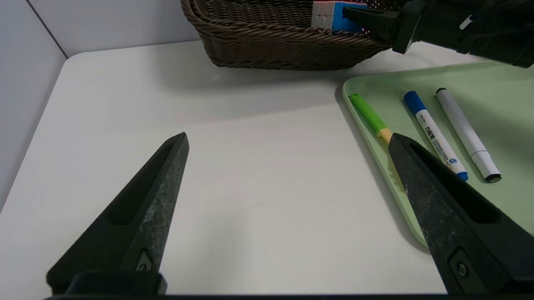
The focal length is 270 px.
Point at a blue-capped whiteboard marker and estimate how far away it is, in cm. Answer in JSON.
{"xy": [416, 106], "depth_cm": 36.4}
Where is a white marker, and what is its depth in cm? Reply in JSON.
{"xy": [477, 151], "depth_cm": 31.6}
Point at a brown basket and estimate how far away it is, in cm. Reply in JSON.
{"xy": [258, 36], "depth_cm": 30.7}
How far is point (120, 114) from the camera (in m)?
0.383
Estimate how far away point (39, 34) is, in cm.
41.6
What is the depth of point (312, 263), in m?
0.264
